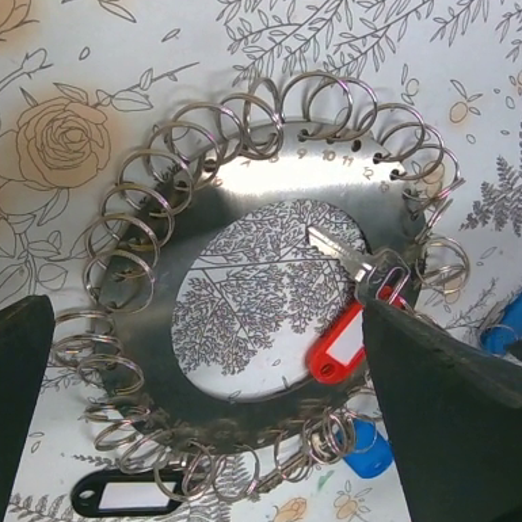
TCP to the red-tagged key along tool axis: 1.0 inches.
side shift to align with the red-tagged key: 2.1 inches to the right.
